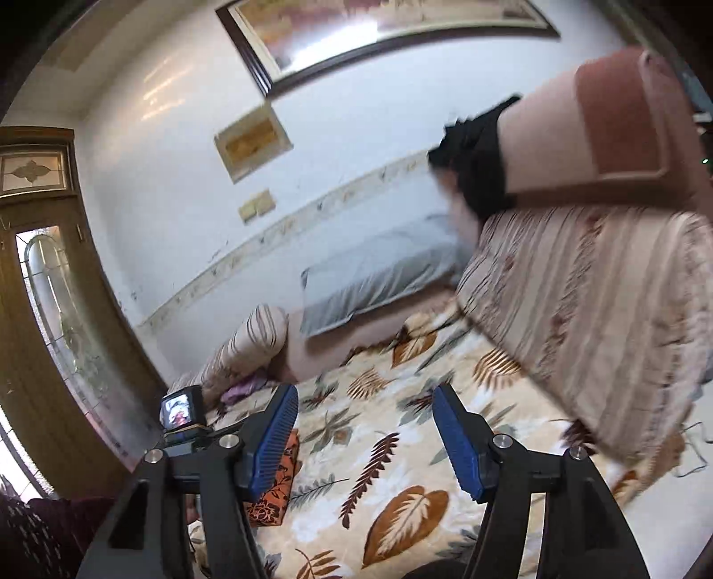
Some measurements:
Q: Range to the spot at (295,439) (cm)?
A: approximately 63.1 cm
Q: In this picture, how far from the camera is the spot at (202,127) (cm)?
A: approximately 95.8 cm
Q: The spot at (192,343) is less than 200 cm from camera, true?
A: yes
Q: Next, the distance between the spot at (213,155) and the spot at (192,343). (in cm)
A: approximately 100.5 cm
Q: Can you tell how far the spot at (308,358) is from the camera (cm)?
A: approximately 97.6 cm
